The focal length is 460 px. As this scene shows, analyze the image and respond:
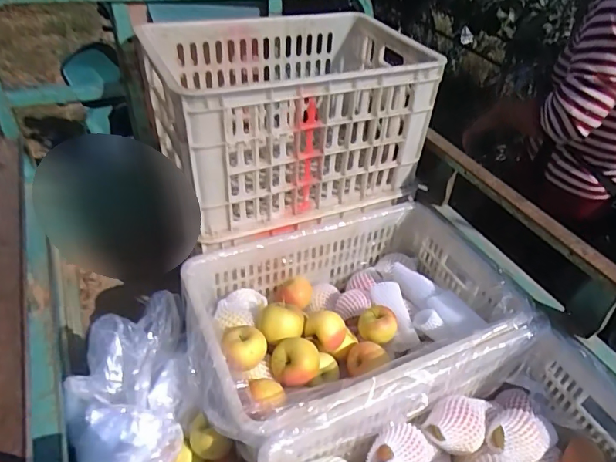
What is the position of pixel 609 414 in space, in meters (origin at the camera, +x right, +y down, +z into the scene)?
(0.453, 0.276, 0.668)

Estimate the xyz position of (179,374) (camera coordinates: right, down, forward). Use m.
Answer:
(-0.203, 0.228, 0.734)

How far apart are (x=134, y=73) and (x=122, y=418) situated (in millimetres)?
695

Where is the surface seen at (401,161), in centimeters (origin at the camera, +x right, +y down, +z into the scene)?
(19.5, -14.5, 95.6)

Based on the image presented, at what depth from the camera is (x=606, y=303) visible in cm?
70.1

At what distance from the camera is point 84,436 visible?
656 mm

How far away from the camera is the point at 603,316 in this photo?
713mm

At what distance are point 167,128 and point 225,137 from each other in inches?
7.25

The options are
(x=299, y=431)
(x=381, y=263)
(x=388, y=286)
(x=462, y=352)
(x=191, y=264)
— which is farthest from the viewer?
(x=381, y=263)

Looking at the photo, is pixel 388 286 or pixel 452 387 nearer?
pixel 452 387

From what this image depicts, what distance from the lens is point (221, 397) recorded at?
0.628 metres

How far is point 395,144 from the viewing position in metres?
0.925

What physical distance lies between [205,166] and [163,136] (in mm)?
247

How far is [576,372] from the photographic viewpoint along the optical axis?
723 millimetres

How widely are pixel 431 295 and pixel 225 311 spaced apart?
39.4cm

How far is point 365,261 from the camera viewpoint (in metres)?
1.012

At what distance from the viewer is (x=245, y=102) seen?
73.3 centimetres

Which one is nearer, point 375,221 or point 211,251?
point 211,251

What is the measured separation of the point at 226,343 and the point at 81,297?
58.8 cm

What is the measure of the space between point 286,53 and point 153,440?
2.637 ft

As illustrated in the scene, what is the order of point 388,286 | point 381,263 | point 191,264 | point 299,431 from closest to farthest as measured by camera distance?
1. point 299,431
2. point 191,264
3. point 388,286
4. point 381,263

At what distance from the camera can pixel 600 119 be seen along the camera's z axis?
82.8cm

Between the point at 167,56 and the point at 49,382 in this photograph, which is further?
the point at 167,56
